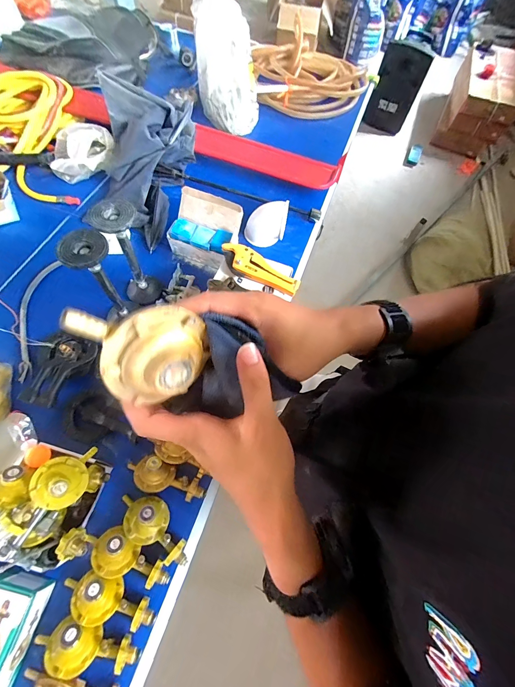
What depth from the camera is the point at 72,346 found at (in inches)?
29.49

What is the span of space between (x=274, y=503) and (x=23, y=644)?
2.134 ft

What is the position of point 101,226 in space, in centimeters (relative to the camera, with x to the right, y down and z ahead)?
(-31.8, -24.0, 61.2)

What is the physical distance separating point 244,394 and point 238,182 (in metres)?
1.065

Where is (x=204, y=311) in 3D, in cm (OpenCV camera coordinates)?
(-4.3, -2.6, 24.4)

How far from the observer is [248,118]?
1269 millimetres

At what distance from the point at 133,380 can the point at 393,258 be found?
7.129 ft

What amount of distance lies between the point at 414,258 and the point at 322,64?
3.793 ft

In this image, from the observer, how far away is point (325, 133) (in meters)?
1.390

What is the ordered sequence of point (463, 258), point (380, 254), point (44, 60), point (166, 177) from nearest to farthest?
point (166, 177), point (44, 60), point (463, 258), point (380, 254)

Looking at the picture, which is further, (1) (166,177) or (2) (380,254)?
(2) (380,254)

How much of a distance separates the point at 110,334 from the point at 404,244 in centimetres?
221.4

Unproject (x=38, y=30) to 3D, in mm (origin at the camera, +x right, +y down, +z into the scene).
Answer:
(-998, -1424, 1362)

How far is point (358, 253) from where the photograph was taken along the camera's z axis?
199.6 cm

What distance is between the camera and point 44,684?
18.49 inches

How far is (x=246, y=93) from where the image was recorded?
120.5 centimetres

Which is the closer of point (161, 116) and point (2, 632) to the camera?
point (2, 632)

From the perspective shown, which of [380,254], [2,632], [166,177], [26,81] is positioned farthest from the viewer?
[380,254]

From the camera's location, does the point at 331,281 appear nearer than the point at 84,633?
No

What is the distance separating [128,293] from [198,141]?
663 millimetres

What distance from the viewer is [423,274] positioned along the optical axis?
6.064 feet

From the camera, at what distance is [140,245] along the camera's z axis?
94.2 cm

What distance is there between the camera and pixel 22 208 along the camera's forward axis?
98.7cm
